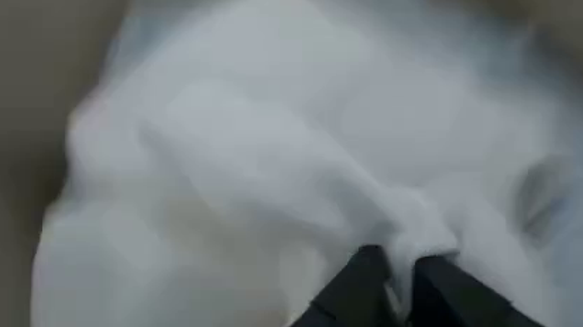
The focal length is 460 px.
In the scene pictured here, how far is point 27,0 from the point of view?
185mm

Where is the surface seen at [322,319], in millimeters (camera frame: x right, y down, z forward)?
(5, 23, 66)

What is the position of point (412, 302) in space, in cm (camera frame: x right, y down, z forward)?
(2.3, 2.6, 8.4)

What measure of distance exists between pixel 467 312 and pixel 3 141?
21.7 centimetres

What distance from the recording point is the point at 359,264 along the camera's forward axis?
0.087 meters

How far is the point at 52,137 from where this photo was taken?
0.233 m

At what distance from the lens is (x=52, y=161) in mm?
237

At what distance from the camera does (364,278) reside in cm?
8.1

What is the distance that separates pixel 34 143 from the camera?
22.9cm

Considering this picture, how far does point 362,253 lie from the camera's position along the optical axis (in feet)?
0.312

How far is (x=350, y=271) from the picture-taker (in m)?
0.084

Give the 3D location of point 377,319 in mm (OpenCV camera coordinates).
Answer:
(13, 23, 65)

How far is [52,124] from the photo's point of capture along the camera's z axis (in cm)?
22.6

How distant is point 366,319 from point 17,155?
20.8 cm
